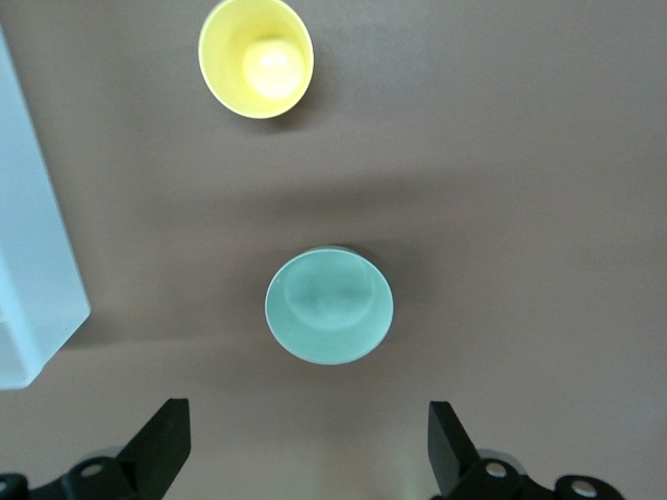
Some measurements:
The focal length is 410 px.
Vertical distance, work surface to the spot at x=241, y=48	0.7 inches.
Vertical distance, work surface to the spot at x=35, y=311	2.8 inches.
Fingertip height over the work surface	9.7 inches.
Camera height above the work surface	14.8 inches.
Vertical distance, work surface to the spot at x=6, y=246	3.0 inches.
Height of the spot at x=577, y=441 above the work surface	0.0 inches.
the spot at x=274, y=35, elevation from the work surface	0.6 inches.
